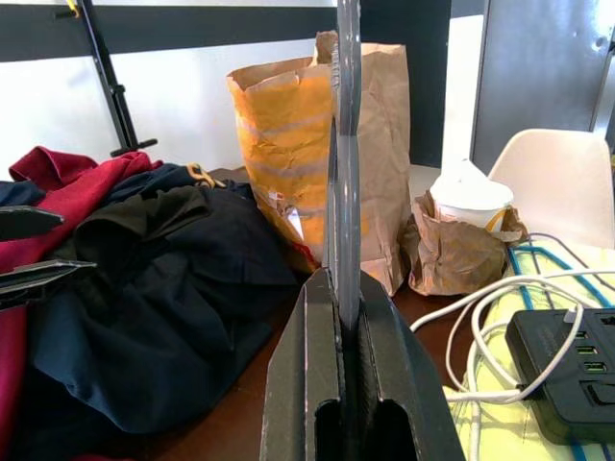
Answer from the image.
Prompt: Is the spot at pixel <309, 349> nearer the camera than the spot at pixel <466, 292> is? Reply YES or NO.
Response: YES

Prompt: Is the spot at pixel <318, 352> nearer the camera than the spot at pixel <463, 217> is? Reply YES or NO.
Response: YES

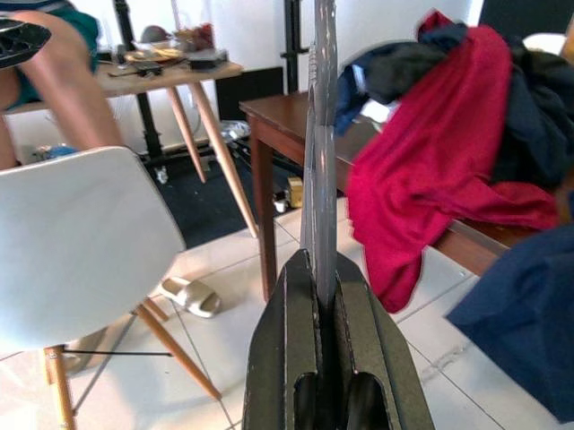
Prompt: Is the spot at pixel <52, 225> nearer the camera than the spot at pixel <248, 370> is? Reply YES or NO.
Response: NO

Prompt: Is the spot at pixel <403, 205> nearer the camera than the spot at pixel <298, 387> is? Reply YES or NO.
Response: NO

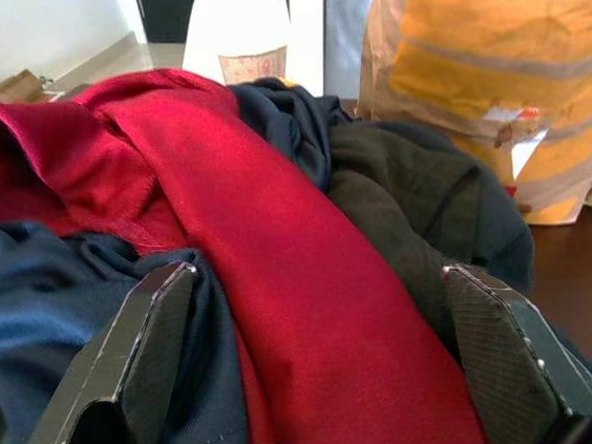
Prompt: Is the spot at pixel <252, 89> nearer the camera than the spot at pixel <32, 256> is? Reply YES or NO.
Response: NO

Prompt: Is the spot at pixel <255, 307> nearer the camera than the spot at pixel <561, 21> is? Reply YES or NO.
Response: YES

